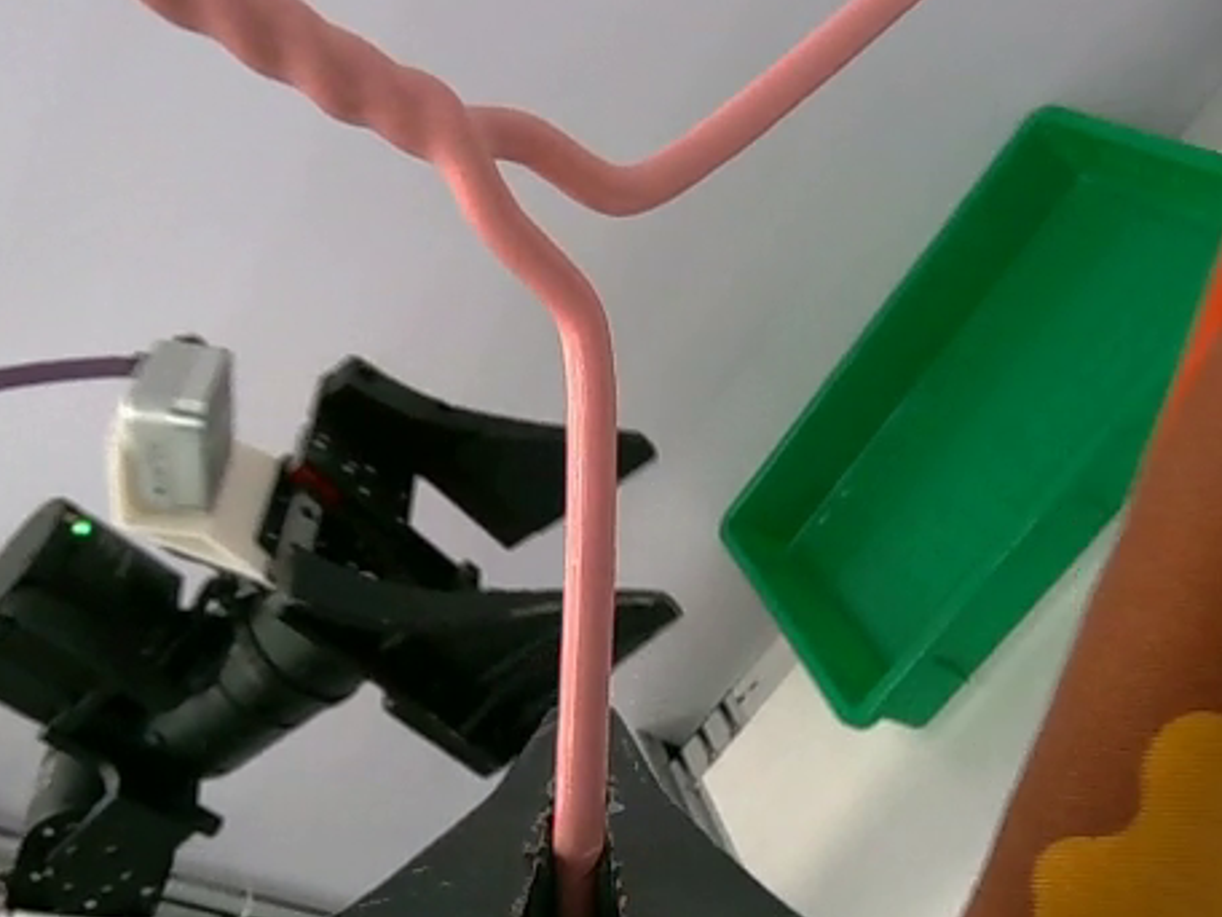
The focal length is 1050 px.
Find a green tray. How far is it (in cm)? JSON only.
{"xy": [971, 441], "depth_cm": 71.4}
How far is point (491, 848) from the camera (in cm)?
9.4
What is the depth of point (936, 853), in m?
0.612
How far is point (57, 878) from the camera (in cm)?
39.9
